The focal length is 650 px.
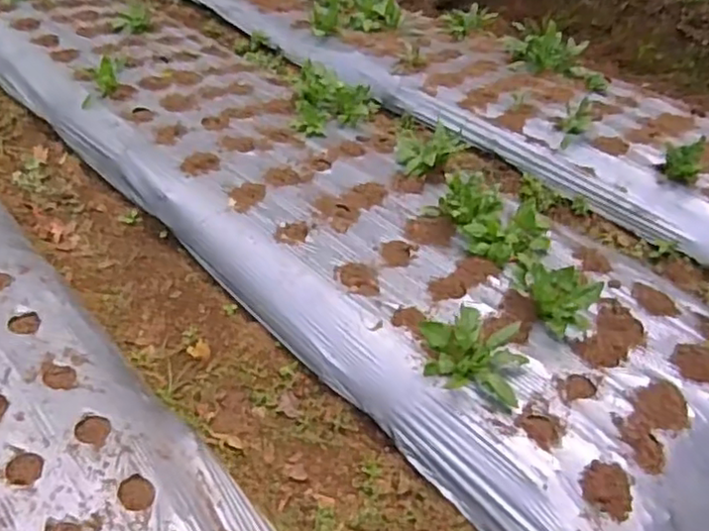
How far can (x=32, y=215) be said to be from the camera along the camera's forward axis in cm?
230.1

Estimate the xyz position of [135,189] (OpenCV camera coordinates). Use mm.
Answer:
(-778, -269, 2310)

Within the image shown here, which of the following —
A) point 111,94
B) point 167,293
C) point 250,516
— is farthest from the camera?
point 111,94

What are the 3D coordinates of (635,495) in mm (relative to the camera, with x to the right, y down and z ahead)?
(638, 524, 1480)

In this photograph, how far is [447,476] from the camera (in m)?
1.57

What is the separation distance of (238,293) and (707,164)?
191.2 cm

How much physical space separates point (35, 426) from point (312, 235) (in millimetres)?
951

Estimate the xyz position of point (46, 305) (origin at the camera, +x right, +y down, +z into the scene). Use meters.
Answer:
(-0.810, 0.105, 1.709)

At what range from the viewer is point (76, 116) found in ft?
8.70

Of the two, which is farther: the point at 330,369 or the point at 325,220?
the point at 325,220

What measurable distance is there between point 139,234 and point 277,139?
62.9cm

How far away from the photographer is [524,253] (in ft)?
6.61

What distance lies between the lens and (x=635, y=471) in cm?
150.5

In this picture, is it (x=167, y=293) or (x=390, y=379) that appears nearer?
(x=390, y=379)

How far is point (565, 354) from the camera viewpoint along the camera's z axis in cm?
172.6

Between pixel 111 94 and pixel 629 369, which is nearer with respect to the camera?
pixel 629 369

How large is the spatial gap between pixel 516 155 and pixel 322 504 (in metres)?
1.78

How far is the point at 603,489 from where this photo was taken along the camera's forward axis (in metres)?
1.47

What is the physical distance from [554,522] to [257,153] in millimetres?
1589

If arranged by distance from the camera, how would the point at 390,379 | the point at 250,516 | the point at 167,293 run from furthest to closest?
1. the point at 167,293
2. the point at 390,379
3. the point at 250,516

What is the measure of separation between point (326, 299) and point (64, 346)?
0.69 meters

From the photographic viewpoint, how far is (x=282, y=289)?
1.94 meters

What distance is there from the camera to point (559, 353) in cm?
172.6
